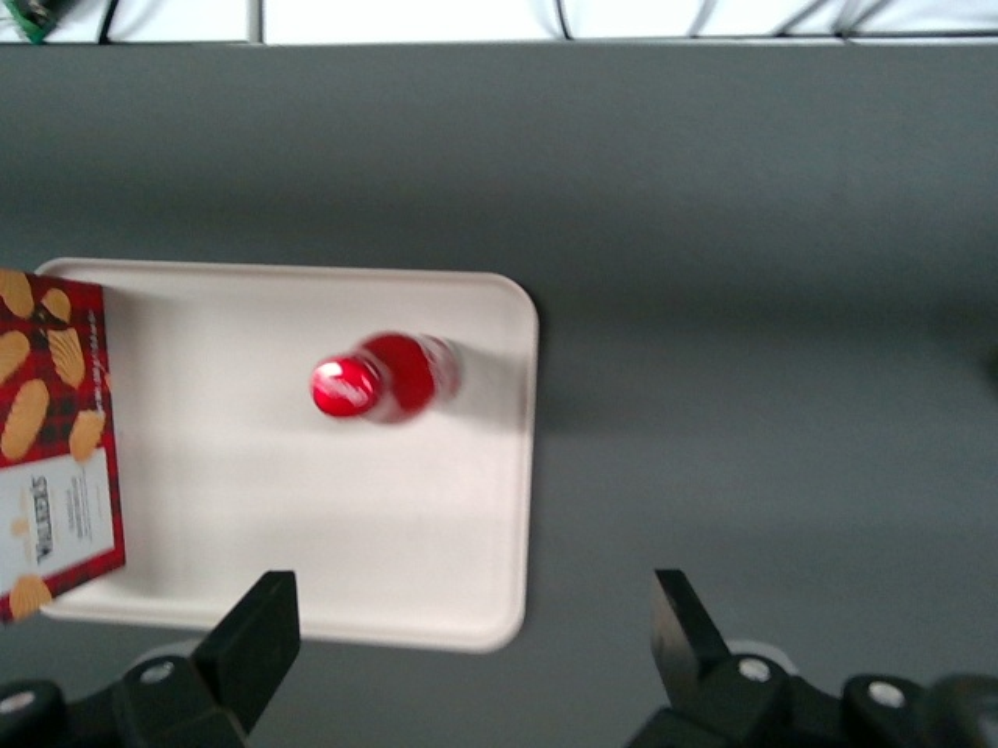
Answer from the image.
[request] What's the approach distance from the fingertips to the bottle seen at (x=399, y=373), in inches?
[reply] Close to 5.0 inches.
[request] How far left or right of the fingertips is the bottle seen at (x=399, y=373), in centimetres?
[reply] I'd say 4.0 centimetres left.
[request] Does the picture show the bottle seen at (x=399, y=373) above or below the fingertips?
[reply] In the picture, the bottle seen at (x=399, y=373) is above the fingertips.
